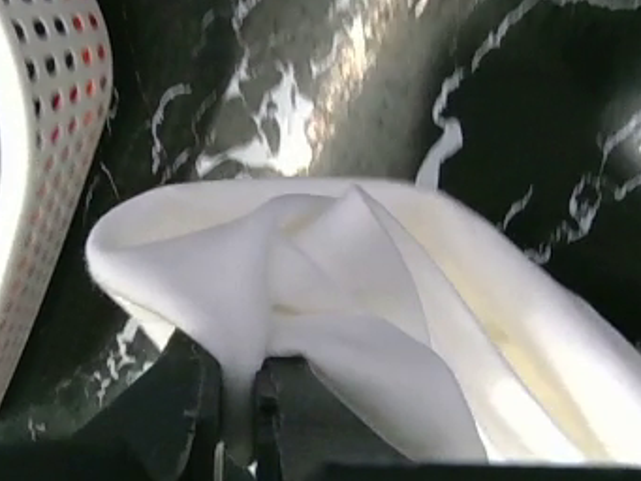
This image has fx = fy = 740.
Question: Is point x=173, y=96 in front of point x=61, y=294, as seen from the camera? Write 1 for yes and 0 for no.
Answer: 1

Question: Report the depth value at point x=570, y=91. (in cm)
Answer: 23.1

Question: does the camera sit more than 10 cm from point x=476, y=47
Write 1 for yes and 0 for no.
Answer: 1

Question: What is the depth value of point x=527, y=17? (in cm)
Answer: 22.7

Question: What distance is point x=87, y=354 from the camera at? (in cm)
Answer: 35.0

Question: From the camera, how far is point x=83, y=220? (in cm)
Answer: 31.7

Question: Estimate the true distance between point x=173, y=96 and point x=476, y=47. (in cm)
Answer: 11.4

